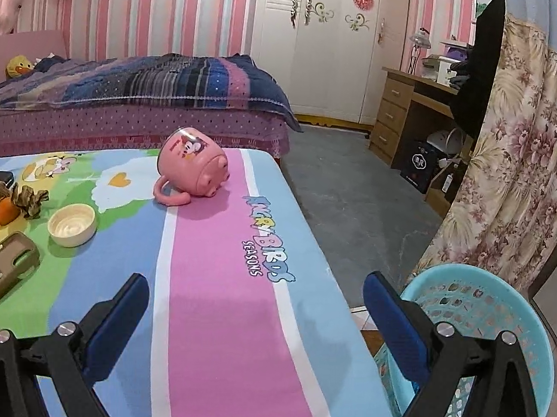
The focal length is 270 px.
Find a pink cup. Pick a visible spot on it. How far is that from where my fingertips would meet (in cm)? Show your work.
Where the fingertips would meet: at (256, 269), depth: about 12.9 cm
Pink cup: at (191, 176), depth: about 30.4 cm
Forward = object depth - fingertip depth = 30.4 - 12.9 = 17.5 cm
Right of the fingertips: about -7.4 cm
Down from the fingertips: about -6.0 cm
Straight-line distance = sqrt(forward^2 + right^2 + down^2) = sqrt(17.5^2 + (-7.4)^2 + (-6.0)^2) = 19.9 cm
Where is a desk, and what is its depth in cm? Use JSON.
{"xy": [403, 108], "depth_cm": 163.4}
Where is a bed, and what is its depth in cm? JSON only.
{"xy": [125, 95], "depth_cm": 93.1}
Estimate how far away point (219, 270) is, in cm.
23.7
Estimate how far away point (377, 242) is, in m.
1.074
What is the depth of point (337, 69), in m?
2.238
